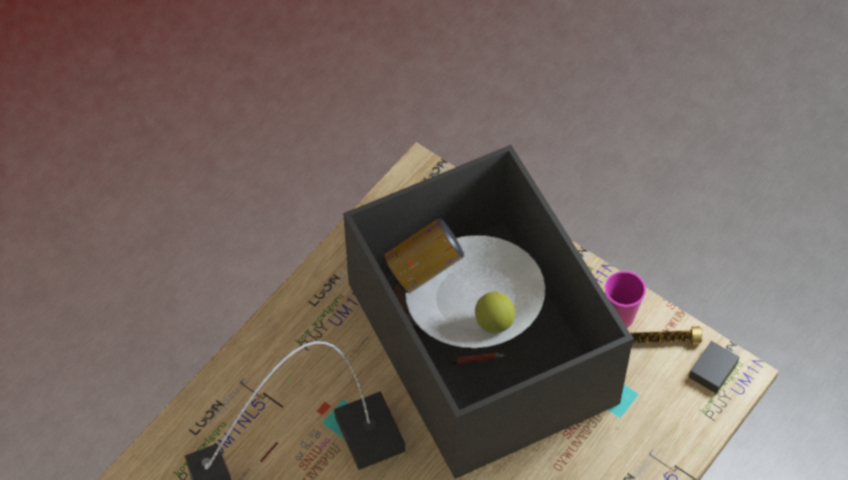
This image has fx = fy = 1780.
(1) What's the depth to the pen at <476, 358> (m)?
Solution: 2.91
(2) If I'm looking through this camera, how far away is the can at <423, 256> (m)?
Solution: 2.76
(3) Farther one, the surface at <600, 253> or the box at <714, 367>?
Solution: surface at <600, 253>
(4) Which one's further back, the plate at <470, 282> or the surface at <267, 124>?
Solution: surface at <267, 124>
